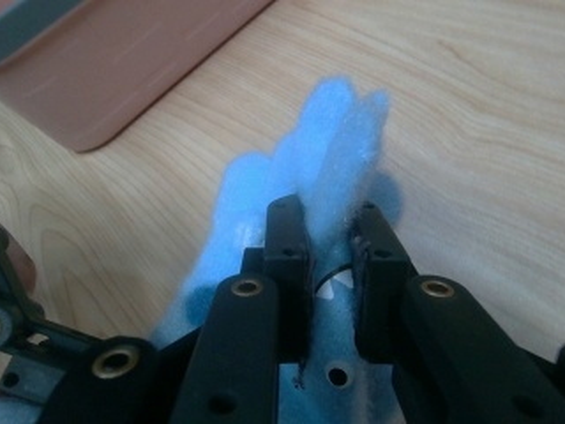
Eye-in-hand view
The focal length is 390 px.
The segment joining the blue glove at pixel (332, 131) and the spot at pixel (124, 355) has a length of 8 centimeters.
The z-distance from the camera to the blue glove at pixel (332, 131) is 11 centimeters.
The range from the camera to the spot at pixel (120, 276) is 19 centimeters.
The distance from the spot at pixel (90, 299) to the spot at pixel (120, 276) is 2 centimeters.
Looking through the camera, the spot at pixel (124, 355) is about 6 centimeters away.
